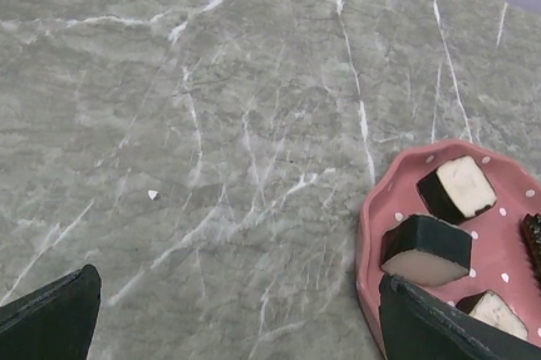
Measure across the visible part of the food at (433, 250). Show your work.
Real span ~ 4.9 cm
Endpoints: (382, 250), (470, 250)
Span in pixels = 470 - 382 = 88 px
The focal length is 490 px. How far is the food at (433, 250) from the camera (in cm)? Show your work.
Distance = focal length * real span / span in pixels = 490 * 4.9 / 88 = 27.3 cm
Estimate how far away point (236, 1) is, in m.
0.352
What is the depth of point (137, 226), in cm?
27.2
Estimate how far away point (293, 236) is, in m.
0.303
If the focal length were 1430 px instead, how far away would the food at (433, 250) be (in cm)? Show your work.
Distance = focal length * real span / span in pixels = 1430 * 4.9 / 88 = 79.6 cm
